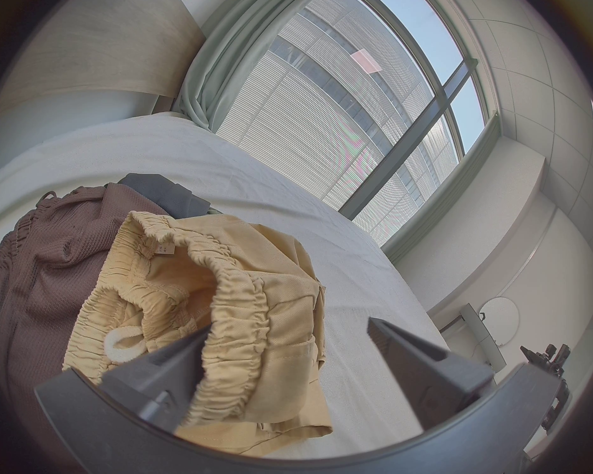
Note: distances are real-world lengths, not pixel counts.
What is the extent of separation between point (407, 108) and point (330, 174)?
994 mm

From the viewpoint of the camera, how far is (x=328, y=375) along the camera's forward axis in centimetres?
19.8

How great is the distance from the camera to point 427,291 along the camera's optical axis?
158.7 cm

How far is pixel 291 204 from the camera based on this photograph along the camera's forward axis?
684 millimetres

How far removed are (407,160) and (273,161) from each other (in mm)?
1265

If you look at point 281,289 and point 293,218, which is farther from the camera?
point 293,218

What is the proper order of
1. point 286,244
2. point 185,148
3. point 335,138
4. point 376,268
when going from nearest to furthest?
point 286,244 < point 185,148 < point 376,268 < point 335,138

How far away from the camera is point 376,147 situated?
4.155 ft

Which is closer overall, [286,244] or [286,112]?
[286,244]

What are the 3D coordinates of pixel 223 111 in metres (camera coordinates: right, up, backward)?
(-0.432, 0.750, -0.777)

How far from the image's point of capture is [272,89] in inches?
32.60

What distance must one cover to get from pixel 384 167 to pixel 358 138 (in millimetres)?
368

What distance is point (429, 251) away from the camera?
1714mm

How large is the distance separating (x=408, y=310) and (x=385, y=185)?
1.196 meters

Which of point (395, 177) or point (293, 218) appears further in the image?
point (395, 177)

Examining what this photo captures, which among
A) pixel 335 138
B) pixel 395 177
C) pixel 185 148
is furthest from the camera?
pixel 395 177

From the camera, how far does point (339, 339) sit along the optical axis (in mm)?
272

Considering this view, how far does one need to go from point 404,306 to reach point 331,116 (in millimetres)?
1297

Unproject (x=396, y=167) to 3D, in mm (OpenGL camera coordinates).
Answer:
(914, 630, -1289)

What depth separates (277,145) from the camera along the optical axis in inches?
42.82

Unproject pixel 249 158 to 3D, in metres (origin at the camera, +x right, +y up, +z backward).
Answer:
(-0.269, 0.456, -0.875)

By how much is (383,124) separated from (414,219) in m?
1.095

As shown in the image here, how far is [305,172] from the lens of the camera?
4.205ft
